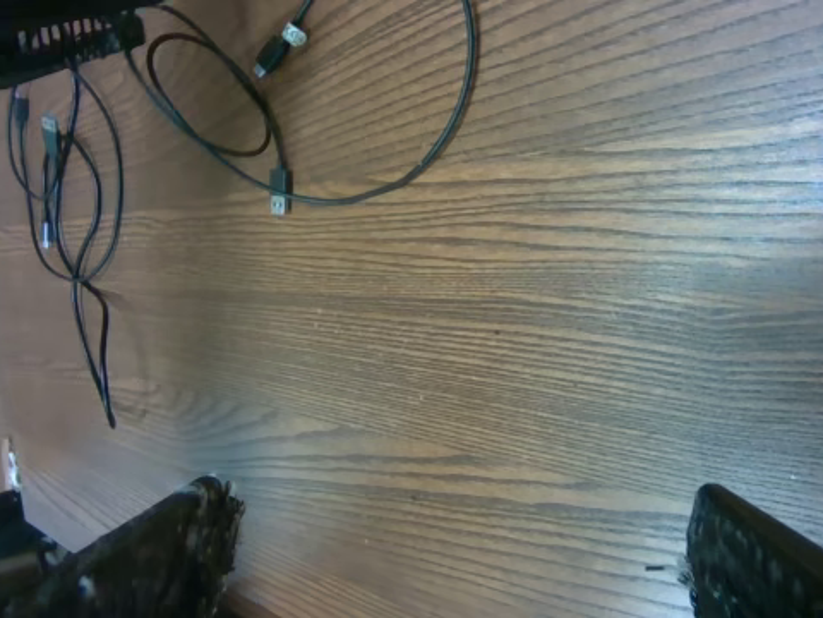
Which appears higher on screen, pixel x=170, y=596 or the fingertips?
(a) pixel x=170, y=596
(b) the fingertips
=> (b)
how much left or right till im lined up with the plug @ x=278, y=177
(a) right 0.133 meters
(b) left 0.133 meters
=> (b)
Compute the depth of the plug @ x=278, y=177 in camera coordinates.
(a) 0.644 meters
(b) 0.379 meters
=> (b)
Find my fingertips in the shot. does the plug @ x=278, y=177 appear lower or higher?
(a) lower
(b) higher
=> (b)
